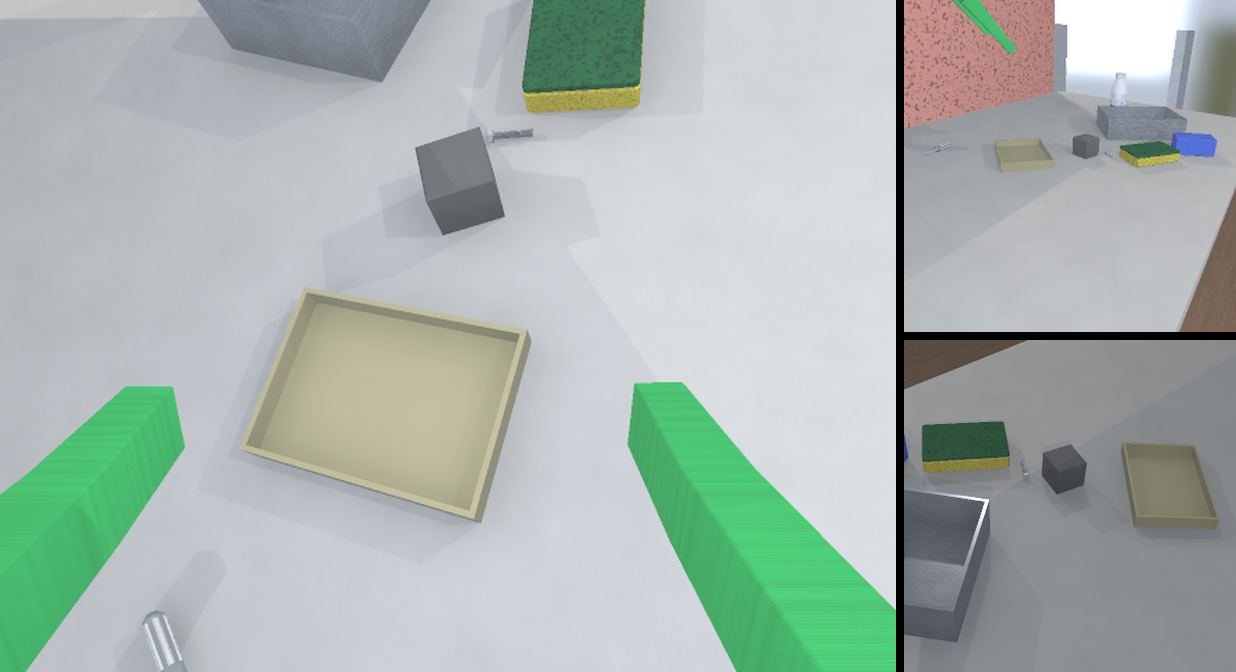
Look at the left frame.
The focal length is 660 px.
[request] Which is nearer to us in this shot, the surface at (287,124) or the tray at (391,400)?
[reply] The tray at (391,400).
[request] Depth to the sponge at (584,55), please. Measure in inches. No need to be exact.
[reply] 16 in.
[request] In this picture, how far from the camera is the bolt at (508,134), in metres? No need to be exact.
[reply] 0.43 m.
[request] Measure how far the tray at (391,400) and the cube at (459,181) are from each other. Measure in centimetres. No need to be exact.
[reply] 13 cm.
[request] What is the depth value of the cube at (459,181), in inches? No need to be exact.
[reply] 15 in.
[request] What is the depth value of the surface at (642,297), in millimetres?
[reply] 371 mm.
